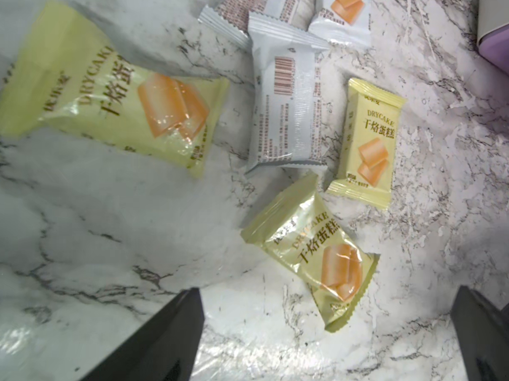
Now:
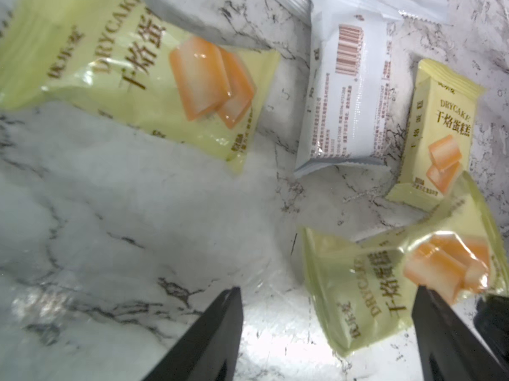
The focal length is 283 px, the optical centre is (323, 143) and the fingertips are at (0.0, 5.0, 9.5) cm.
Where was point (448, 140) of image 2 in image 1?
[376, 142]
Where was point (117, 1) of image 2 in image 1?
[95, 51]
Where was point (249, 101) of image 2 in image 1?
[204, 120]
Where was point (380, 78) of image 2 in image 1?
[312, 96]
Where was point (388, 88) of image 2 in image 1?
[320, 103]
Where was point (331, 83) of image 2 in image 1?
[271, 102]
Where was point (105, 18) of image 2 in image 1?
[86, 64]
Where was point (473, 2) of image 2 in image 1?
[397, 28]
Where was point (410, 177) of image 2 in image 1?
[345, 173]
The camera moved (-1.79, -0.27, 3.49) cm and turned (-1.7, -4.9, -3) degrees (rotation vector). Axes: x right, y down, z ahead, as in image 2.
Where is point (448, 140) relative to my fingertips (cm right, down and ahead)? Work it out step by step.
Match in image 1: (376, 142)
Lens distortion: small
Corrected for the turn = (376, 142) rotated by (1.7, 4.9, 3) degrees = (402, 137)
Disparity in x = 402 - 448 = -46 px
Pixels from centre = 402 - 323 = 79 px
Depth = (focal length * move right - pixels from centre * move ahead) / disparity = (283 * (-1.79) - 79 * 3.49) / (-46) = (-506.57 - 275.71) / (-46) = -782.28 / (-46) = 17.0 cm
Right of the camera = (x - centre x) * depth / focal length = (448 - 323) * 17.0 / 283 = 7.5 cm
Down from the camera = (y - centre y) * depth / focal length = (140 - 143) * 17.0 / 283 = -0.2 cm
Offset = (right, down, depth) - fingertips = (7.5, -0.2, 17.0) - (0.0, 5.0, 9.5) = (7.5, -5.2, 7.5) cm
Between the fingers? no
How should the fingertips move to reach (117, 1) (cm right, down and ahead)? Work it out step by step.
Match in image 1: (95, 51)
Lens distortion: small
Corrected for the turn = (95, 51) rotated by (1.7, 4.9, 3) degrees = (135, 37)
Disparity in y = 37 - 1 = 36 px
Pixels from centre = 37 - 143 = -106 px
Depth = (focal length * move down - pixels from centre * move ahead) / disparity = (283 * (-0.27) - (-106) * 3.49) / 36 = (-76.41 - (-369.94)) / 36 = 293.53 / 36 = 8.2 cm
Right of the camera ~ -6.0 cm
Down from the camera ~ -3.9 cm
Offset = (right, down, depth) - fingertips = (-6.0, -3.9, 8.2) - (0.0, 5.0, 9.5) = (-6.0, -8.9, -1.3) cm
Between the fingers? no
